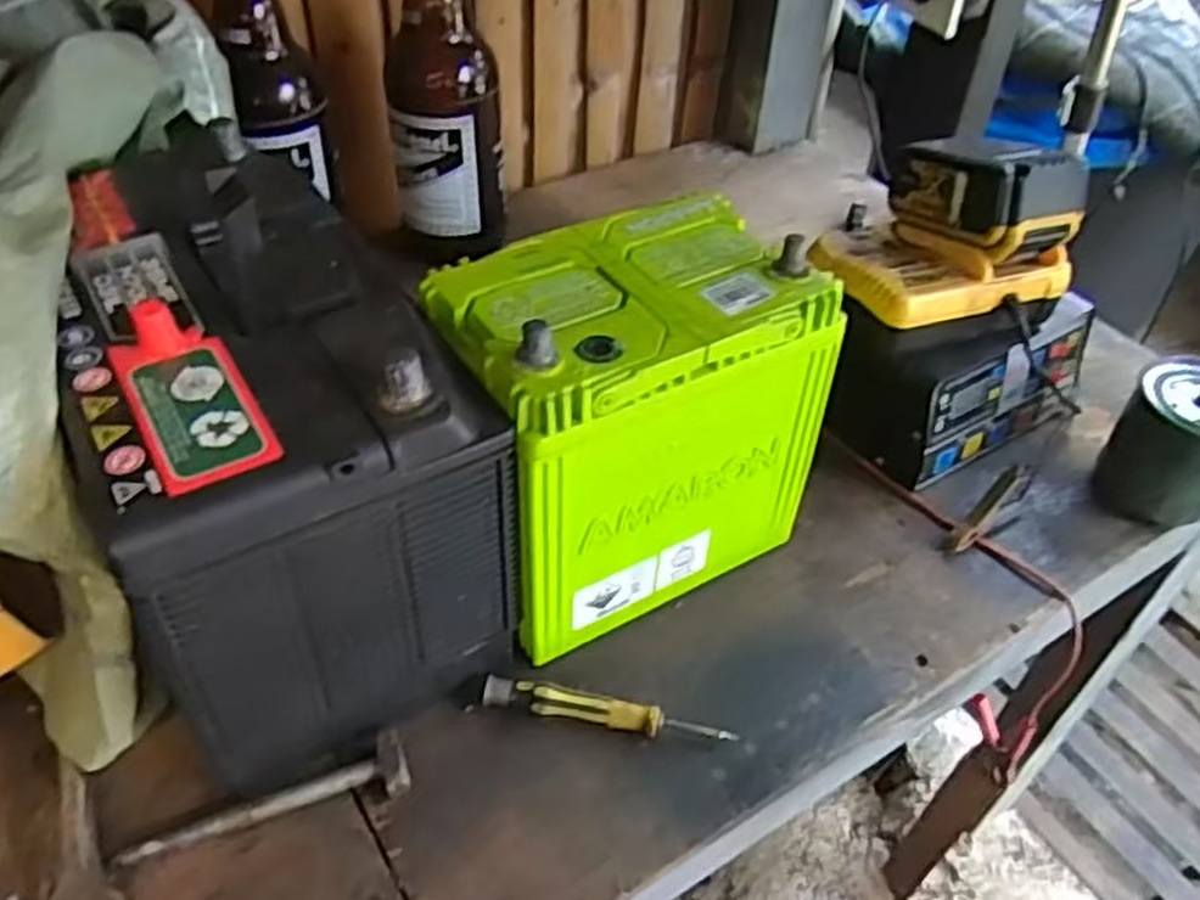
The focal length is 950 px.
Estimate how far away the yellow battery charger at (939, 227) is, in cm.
61.1
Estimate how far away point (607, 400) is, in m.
0.49
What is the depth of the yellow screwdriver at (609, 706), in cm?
51.8
